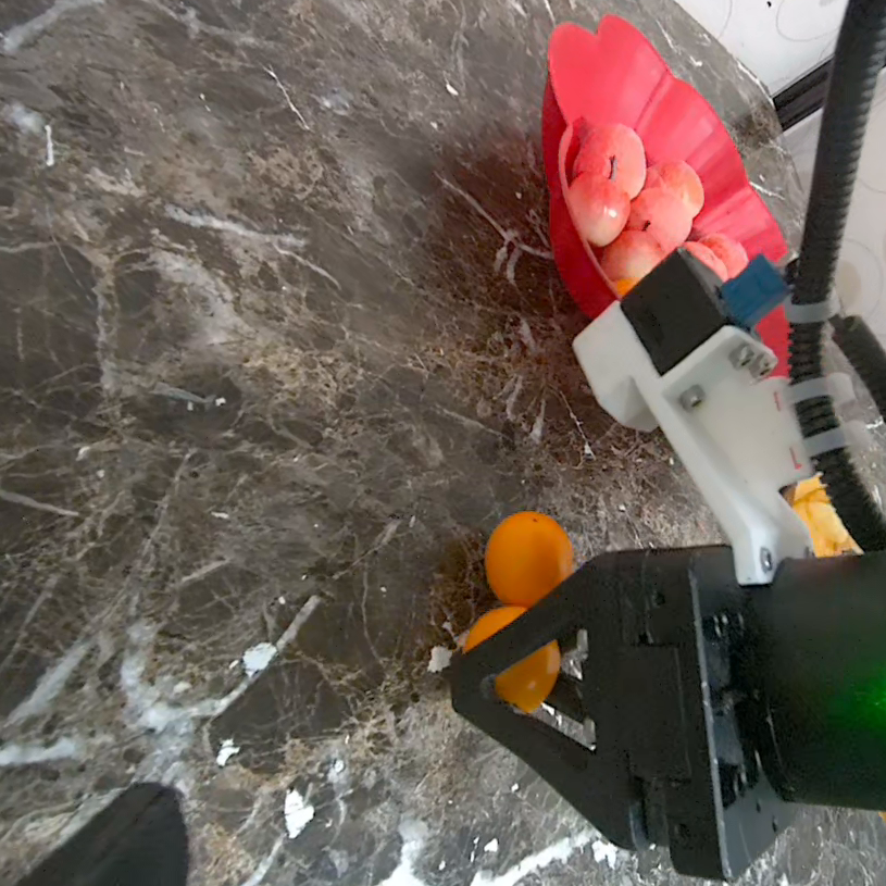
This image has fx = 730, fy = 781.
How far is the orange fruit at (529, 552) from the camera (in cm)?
24.9
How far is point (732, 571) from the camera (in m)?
0.181
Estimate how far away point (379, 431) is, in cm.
25.8
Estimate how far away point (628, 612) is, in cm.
17.7
